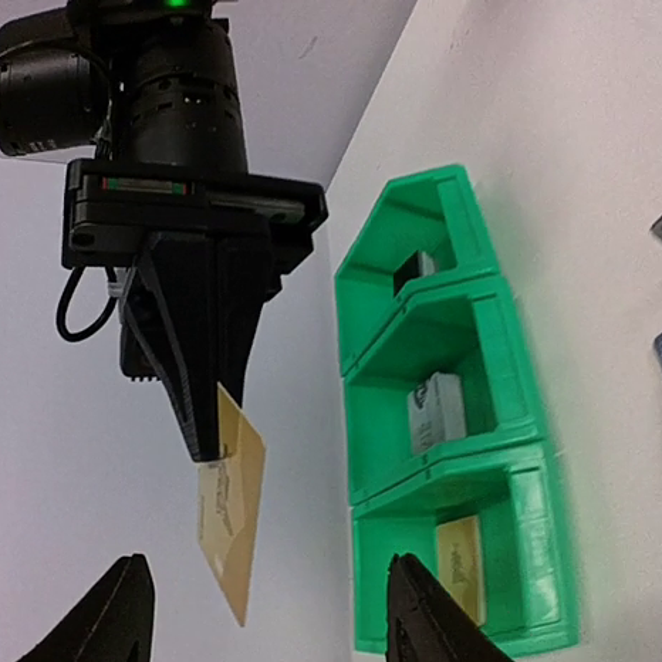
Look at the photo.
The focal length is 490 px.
**Is the silver-grey card seen at (438, 411) less or more of a hazard to an arm working on the right side of the view than to one on the left?**
more

**If the camera had to face away from the silver-grey card seen at (438, 411), which way would it rotate, right or left?**
left

**From the camera's view, which side of the gripper is the gold card seen at (460, 567) not on, right or left?**
left

**If the gold card seen at (460, 567) switched sides relative to the gripper, would it end up on the camera's left?**
yes

